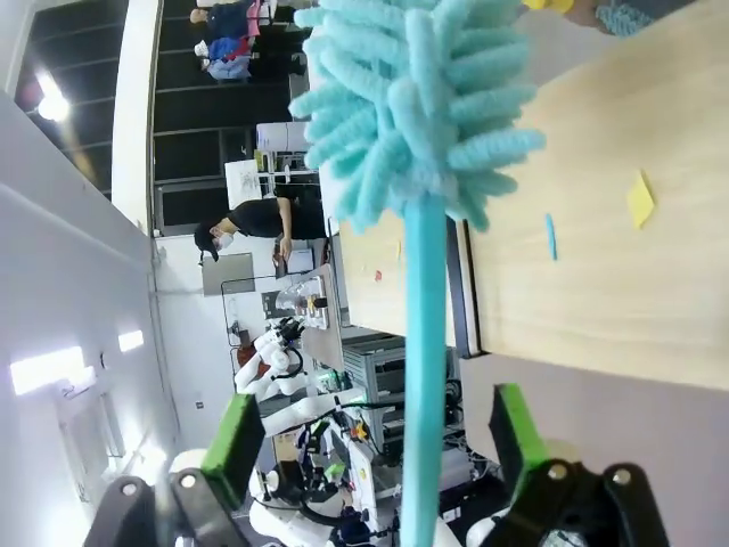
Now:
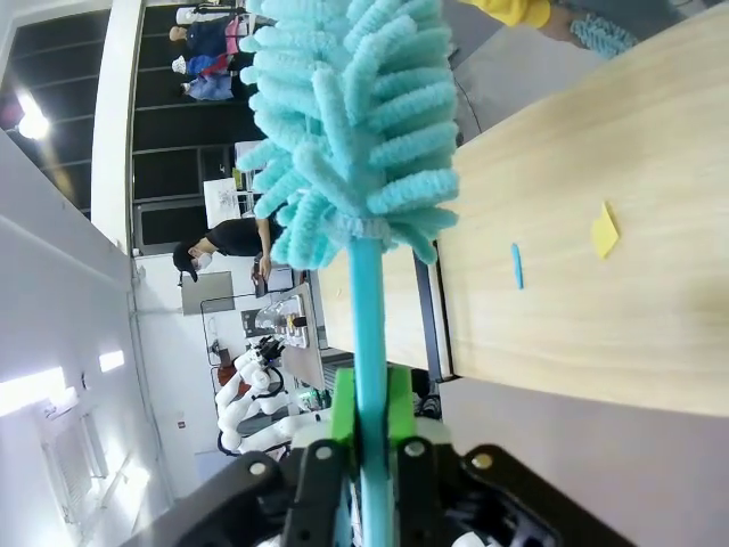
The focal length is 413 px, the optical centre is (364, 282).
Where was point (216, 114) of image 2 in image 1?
[238, 96]
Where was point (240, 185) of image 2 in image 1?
[262, 166]
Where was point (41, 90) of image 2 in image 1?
[61, 72]
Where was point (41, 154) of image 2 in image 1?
[61, 136]
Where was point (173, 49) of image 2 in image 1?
[194, 32]
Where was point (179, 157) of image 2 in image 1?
[200, 139]
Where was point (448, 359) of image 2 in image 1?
[476, 335]
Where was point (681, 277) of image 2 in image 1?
[719, 248]
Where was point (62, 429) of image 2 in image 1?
[79, 408]
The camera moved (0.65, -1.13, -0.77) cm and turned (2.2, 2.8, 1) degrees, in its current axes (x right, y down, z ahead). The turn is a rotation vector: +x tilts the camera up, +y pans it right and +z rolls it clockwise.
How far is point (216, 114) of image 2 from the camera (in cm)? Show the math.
In image 1: (238, 96)
Lens distortion: too large to triangulate
Depth by eye ≈ 491.2 cm
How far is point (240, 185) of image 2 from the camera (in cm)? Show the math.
In image 1: (262, 166)
Lens distortion: small
With the camera's turn undone = (262, 166) rotated by (-2.2, -2.8, -1) degrees = (240, 183)
Parallax in y = 183 − 185 = -2 px, too small to triangulate
Depth by eye ≈ 440.2 cm
